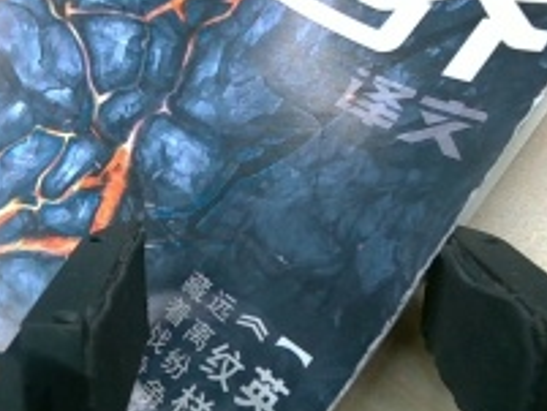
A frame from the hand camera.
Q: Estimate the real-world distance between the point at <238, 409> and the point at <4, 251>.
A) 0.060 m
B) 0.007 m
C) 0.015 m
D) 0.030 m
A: A
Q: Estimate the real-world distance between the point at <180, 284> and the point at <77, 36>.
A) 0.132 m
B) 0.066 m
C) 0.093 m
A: B
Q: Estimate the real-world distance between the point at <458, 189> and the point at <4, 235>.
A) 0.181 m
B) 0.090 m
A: B
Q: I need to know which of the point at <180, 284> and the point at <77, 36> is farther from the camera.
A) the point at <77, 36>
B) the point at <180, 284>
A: A
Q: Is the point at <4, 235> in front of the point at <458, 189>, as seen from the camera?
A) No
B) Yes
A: A
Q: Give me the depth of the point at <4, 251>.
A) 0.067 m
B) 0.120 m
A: B
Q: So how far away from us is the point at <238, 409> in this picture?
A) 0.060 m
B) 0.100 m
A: B
